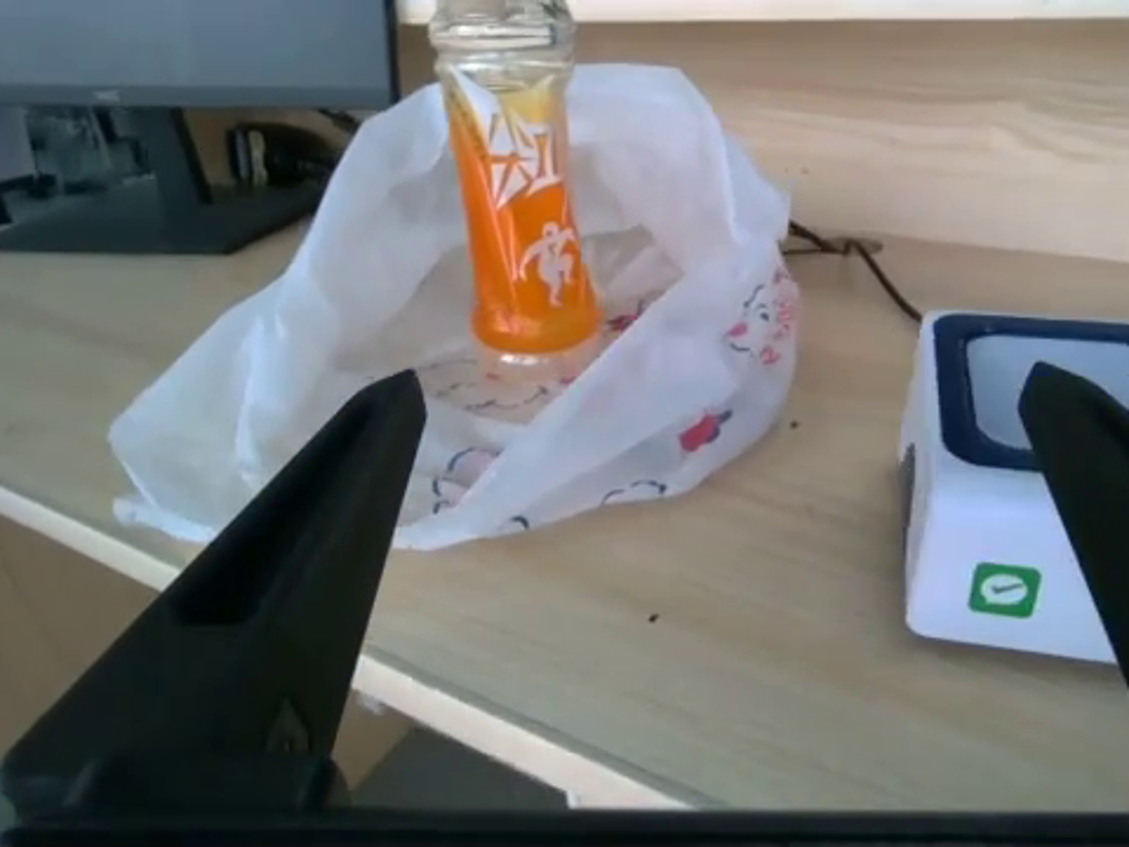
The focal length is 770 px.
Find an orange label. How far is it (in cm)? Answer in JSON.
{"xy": [537, 316], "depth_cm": 39.9}
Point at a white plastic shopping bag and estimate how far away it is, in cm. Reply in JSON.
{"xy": [537, 450], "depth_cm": 28.8}
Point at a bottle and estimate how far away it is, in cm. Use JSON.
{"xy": [504, 38], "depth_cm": 33.7}
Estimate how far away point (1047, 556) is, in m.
0.225
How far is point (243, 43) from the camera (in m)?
0.618
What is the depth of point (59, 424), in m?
0.394
